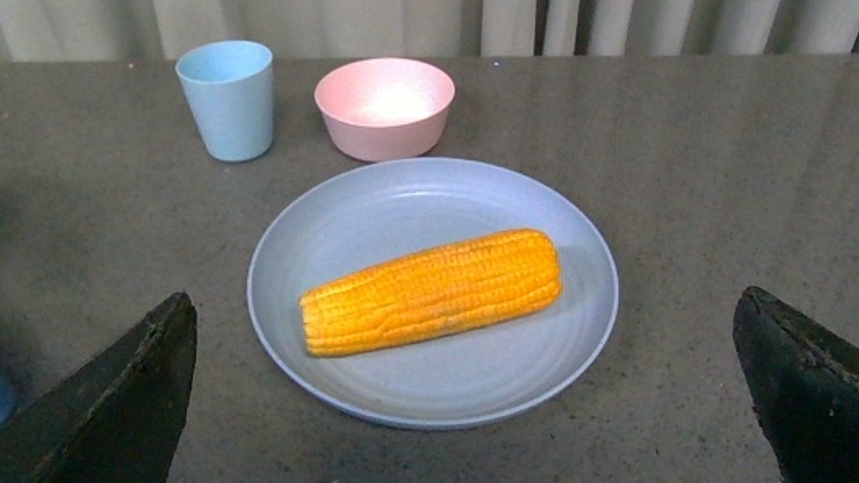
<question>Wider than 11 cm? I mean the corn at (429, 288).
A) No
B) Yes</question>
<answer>A</answer>
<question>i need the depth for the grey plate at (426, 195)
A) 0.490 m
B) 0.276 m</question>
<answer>A</answer>
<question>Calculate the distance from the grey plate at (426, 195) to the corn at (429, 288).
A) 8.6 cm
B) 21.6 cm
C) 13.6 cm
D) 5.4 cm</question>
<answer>C</answer>
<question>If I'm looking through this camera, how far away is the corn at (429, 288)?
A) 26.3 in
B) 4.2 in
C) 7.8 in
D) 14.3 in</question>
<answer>D</answer>
